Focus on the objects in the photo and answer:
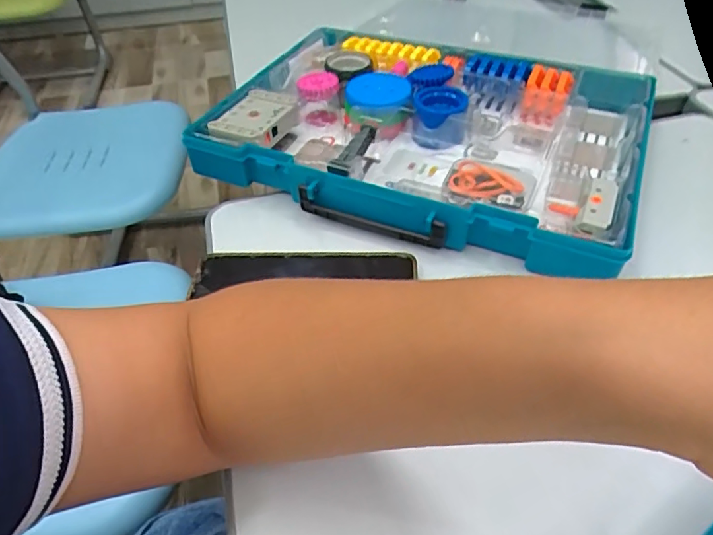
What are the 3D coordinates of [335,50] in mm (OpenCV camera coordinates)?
(-21, -215, 511)

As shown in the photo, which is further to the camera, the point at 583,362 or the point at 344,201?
the point at 344,201

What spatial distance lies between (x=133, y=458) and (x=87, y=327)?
0.199 ft

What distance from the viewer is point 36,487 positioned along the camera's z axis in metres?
0.18

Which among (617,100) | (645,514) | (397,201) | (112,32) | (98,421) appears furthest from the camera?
(112,32)

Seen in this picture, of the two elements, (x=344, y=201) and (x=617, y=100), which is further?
(x=617, y=100)

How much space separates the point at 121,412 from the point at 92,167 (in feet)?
3.00

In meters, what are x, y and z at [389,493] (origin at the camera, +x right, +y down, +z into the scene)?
(0.017, 0.120, 0.274)

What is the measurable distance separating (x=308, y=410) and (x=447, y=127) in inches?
12.35

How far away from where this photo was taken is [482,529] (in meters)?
0.26

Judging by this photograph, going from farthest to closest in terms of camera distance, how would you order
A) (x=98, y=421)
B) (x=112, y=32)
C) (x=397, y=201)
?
(x=112, y=32) → (x=397, y=201) → (x=98, y=421)

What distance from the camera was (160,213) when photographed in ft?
4.36

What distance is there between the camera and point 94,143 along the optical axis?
968 millimetres

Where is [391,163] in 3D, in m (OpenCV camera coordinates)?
(0.030, -0.091, 0.452)

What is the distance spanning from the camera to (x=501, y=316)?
0.14 meters

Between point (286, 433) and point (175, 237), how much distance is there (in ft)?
4.05

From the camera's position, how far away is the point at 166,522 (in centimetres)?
45.4

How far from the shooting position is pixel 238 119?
445 millimetres

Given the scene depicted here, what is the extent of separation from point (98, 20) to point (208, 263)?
187.0 centimetres

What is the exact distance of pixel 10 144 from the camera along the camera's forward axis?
3.377 feet

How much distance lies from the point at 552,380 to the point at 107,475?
195 mm

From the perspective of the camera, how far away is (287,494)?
0.911 feet

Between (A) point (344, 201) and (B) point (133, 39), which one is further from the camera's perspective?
(B) point (133, 39)
